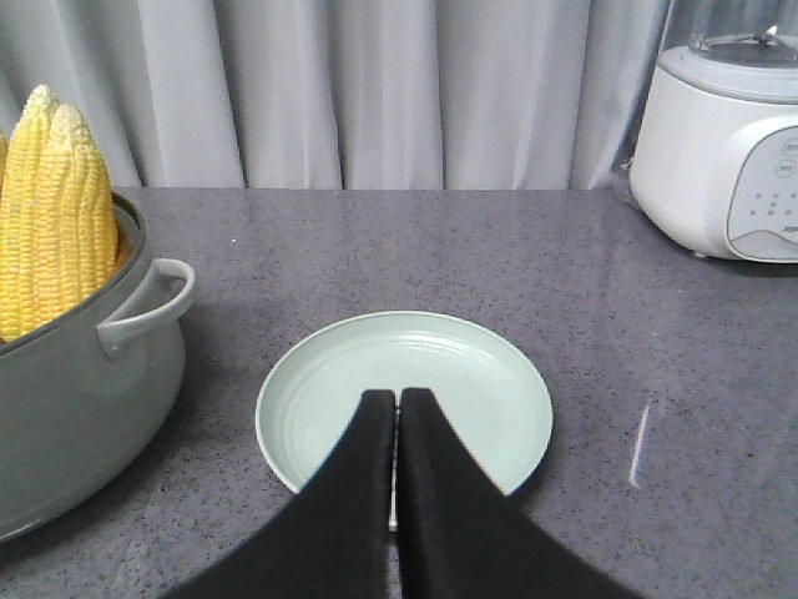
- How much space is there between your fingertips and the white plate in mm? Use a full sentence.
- The gap from the gripper tips to the white plate is around 332 mm.
